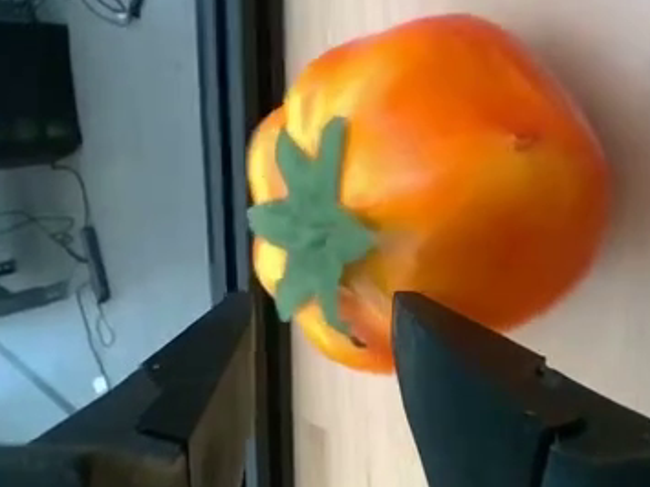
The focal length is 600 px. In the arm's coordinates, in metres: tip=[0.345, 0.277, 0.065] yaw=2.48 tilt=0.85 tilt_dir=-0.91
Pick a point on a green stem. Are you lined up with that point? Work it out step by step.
Green stem: at (315, 227)
Where the gripper would land if it went straight down: (358, 313)
Offset right in the picture ≈ -0.009 m
Offset up in the picture ≈ 0.016 m
Picture right, in the arm's axes = (cos(yaw), sin(yaw)) = (cos(2.48), sin(2.48)) = (-0.789, 0.614)
Picture up, in the arm's axes = (-sin(yaw), cos(yaw)) = (-0.614, -0.789)
Move = offset right × picture right + offset up × picture up = -0.009 × (-0.789, 0.614) + 0.016 × (-0.614, -0.789) = (-0.003, -0.018) m
Target = tip + move = (0.345, 0.277) + (-0.003, -0.018) = (0.342, 0.259) m
Length of the move = √((-0.003)² + (-0.018)²) = 0.018 m
Lined up (within 0.02 m)? 0.018 < 0.02, so yes
